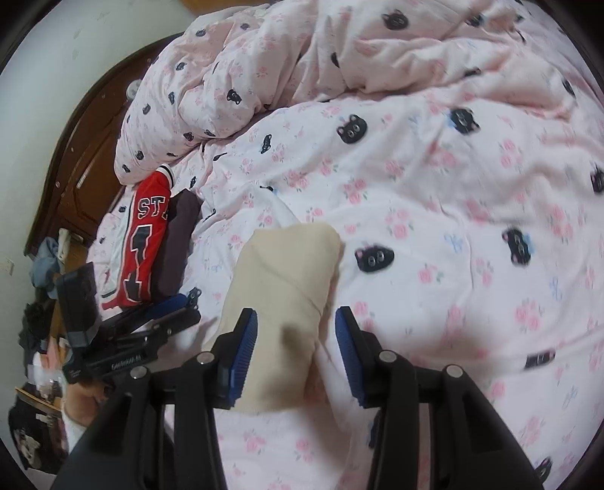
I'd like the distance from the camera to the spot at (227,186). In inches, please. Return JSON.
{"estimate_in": 14.4}

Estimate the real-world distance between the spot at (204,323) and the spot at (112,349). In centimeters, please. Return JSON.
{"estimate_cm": 11.4}

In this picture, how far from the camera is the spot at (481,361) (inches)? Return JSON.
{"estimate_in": 4.2}

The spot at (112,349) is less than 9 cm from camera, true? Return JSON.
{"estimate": false}

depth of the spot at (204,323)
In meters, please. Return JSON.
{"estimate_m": 0.243}

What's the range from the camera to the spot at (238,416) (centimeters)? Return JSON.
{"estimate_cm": 17.0}

